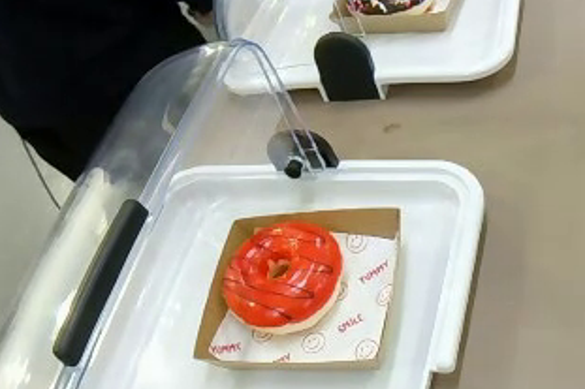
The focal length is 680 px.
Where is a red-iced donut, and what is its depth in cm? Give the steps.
Location: (284, 275)
Endpoints: (231, 263), (335, 289)
Size in pixels = √((335 - 231)² + (289 - 263)²) = 107 px
True size ≈ 8.3 cm
Depth = focal length · true size / size in pixels = 680 · 8.3 / 107 = 52.7 cm
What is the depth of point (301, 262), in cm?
50.3
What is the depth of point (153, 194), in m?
0.359
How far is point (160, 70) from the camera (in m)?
0.457
